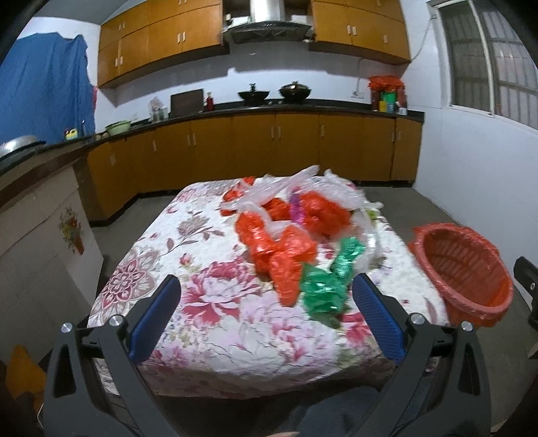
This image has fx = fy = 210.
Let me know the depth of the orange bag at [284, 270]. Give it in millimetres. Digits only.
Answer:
263
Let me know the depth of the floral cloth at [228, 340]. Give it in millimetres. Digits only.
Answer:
205
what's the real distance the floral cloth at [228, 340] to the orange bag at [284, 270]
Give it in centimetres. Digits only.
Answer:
11.5
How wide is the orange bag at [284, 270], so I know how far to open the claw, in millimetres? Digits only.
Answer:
39
